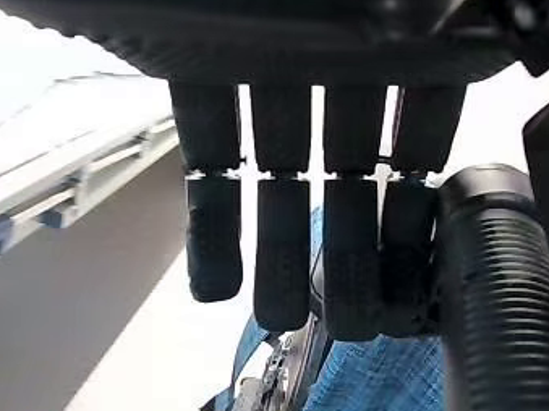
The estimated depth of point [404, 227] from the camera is 10cm.
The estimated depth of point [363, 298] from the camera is 10cm.
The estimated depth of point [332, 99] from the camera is 10cm.
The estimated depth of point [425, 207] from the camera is 10cm.
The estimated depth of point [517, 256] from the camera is 7cm.
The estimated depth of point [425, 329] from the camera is 10cm.
